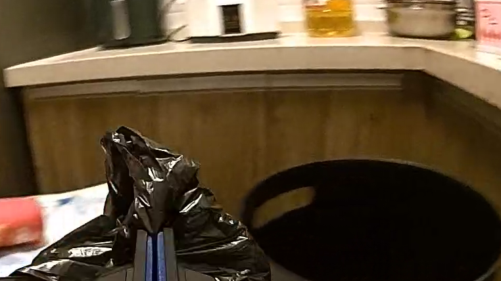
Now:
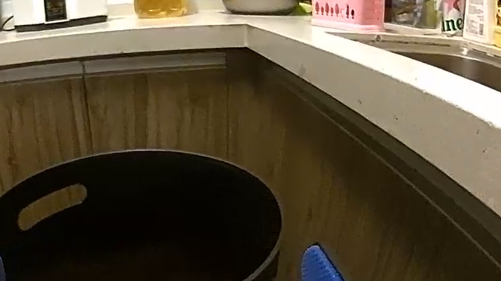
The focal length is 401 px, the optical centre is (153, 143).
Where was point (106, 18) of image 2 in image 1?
[279, 35]
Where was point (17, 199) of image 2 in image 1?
[255, 197]
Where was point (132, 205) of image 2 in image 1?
[352, 211]
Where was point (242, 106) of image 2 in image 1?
[414, 127]
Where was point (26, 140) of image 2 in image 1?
[205, 149]
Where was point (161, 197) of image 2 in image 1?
[379, 205]
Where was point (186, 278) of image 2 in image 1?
out of view
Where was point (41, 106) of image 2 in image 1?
[223, 115]
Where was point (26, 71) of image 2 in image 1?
[211, 81]
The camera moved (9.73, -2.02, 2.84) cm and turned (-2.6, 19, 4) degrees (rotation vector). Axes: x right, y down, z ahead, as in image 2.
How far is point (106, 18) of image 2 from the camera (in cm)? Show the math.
Match in image 1: (279, 35)
Lens distortion: too large to triangulate
Depth ≈ 108.1 cm
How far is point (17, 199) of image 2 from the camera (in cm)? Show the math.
Match in image 1: (255, 197)
Lens distortion: too large to triangulate
Depth ≈ 33.3 cm
